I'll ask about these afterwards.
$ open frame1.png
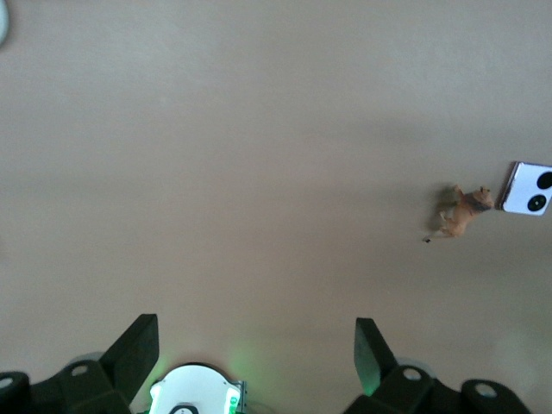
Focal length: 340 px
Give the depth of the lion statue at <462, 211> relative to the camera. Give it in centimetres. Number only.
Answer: 52.7
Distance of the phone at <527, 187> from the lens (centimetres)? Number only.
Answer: 54.8
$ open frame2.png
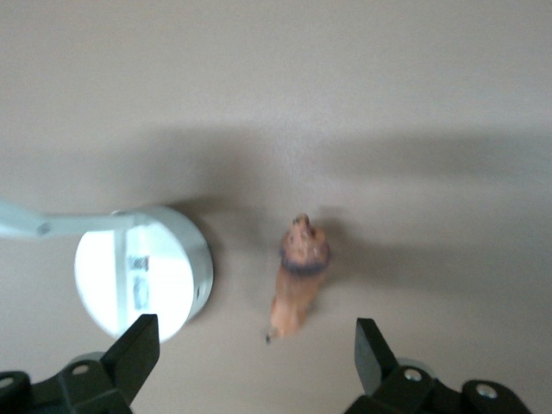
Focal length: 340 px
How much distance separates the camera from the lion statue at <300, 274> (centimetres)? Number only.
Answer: 20.6
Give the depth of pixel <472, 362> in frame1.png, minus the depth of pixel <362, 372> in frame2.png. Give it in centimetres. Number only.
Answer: 56.8
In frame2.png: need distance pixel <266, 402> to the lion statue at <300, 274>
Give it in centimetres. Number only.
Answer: 17.3
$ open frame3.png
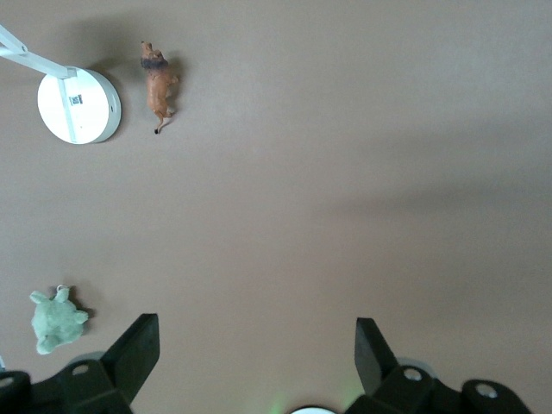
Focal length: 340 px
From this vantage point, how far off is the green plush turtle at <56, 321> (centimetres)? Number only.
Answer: 61.6
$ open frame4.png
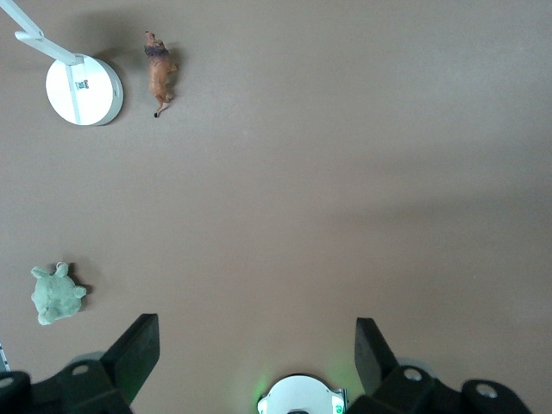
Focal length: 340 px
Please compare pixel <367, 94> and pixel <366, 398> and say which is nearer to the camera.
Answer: pixel <366, 398>
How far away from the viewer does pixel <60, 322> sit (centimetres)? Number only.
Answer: 71.7
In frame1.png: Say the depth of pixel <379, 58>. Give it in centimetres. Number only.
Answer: 48.9
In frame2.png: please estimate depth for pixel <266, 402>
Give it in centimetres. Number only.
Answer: 30.7
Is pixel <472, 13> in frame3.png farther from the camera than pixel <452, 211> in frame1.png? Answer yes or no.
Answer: no
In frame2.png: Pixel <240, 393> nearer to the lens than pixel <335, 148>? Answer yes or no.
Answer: no
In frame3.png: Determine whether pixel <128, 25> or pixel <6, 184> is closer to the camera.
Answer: pixel <128, 25>
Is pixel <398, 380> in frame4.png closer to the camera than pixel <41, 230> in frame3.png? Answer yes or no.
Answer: yes
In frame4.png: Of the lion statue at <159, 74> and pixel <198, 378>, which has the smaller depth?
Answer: lion statue at <159, 74>
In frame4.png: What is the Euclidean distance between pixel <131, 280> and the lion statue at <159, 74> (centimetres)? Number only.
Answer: 40.9
